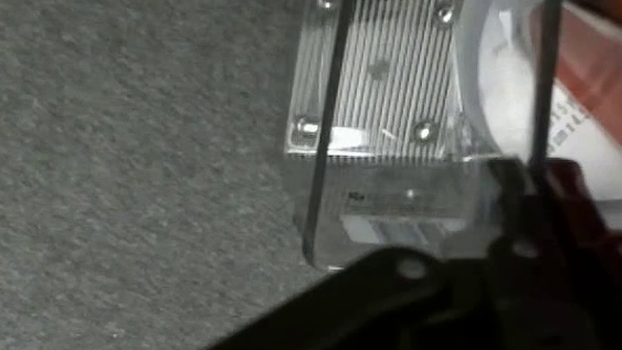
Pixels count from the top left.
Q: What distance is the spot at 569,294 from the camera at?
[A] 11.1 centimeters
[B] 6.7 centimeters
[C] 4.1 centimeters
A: [A]
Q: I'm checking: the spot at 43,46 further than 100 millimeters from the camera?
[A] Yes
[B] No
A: [A]
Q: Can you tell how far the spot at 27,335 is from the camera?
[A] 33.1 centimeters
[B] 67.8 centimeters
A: [A]
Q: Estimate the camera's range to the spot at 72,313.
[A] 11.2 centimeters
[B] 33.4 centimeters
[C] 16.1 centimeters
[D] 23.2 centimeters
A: [B]
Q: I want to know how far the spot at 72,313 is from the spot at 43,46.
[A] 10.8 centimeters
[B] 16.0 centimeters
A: [A]
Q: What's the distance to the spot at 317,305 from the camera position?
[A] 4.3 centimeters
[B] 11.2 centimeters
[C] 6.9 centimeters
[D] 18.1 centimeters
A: [B]
